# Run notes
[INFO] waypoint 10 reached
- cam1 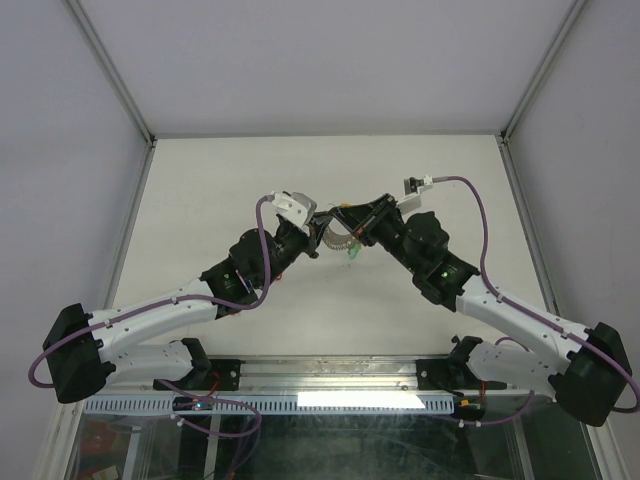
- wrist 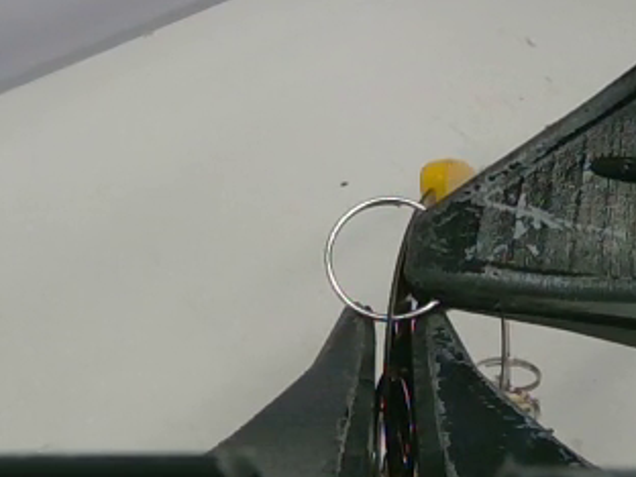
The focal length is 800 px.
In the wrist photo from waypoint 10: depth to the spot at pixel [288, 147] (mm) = 570
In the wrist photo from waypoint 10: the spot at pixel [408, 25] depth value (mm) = 657
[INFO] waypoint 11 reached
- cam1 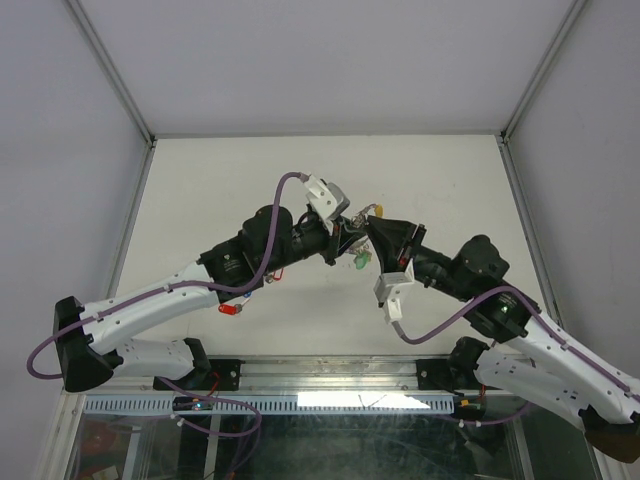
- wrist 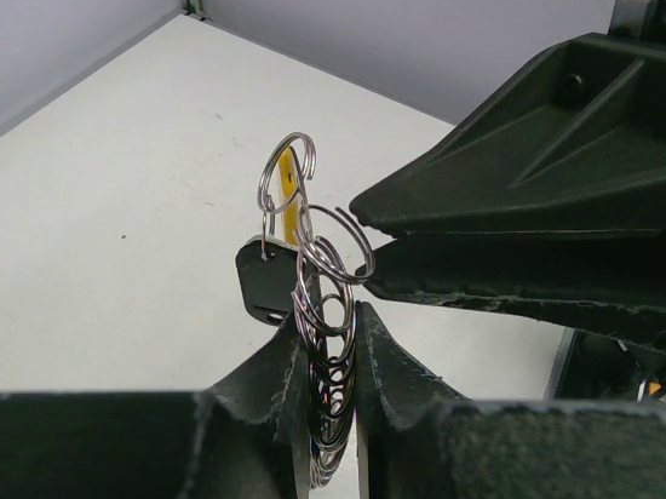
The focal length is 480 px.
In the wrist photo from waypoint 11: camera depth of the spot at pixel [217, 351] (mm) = 460
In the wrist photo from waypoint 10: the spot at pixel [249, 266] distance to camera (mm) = 504
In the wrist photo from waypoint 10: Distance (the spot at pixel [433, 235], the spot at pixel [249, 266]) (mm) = 377
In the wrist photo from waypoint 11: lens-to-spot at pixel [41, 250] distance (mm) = 512
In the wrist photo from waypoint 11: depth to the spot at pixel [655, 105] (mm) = 116
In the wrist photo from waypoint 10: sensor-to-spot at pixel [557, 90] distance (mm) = 593
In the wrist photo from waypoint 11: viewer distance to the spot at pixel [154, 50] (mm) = 718
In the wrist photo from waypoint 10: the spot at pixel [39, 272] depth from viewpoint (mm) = 512
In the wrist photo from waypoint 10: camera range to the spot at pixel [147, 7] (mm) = 686
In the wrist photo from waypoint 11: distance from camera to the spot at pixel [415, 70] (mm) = 702
